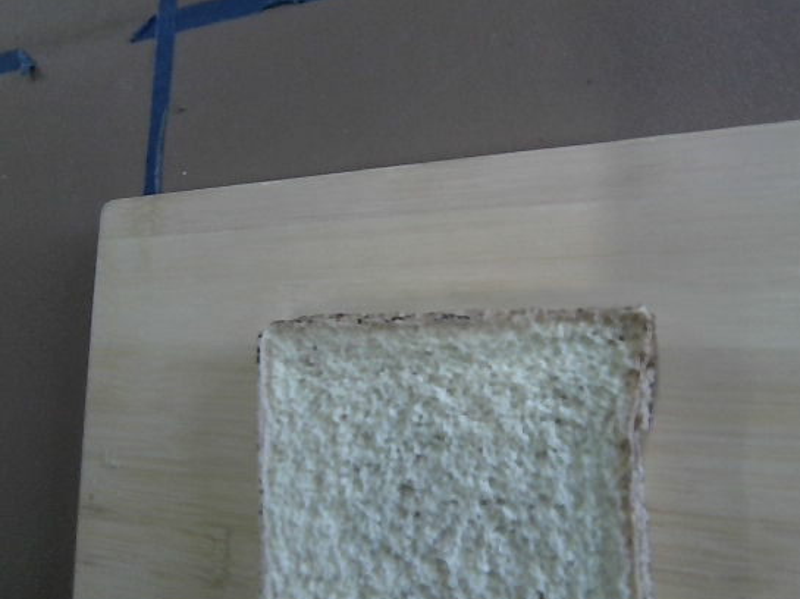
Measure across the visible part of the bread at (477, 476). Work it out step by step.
True size: about 10.4 cm
Edge pixels: (260, 476), (642, 476)
Size in pixels = 642 - 260 = 382 px
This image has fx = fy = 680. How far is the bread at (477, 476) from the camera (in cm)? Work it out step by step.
Distance from the camera = focal length * true size / size in pixels = 680 * 10.4 / 382 = 18.5 cm
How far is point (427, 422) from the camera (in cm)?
17.8
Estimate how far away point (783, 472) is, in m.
0.158
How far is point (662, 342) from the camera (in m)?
0.171
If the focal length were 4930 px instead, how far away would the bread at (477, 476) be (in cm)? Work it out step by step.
Distance from the camera = focal length * true size / size in pixels = 4930 * 10.4 / 382 = 134.2 cm
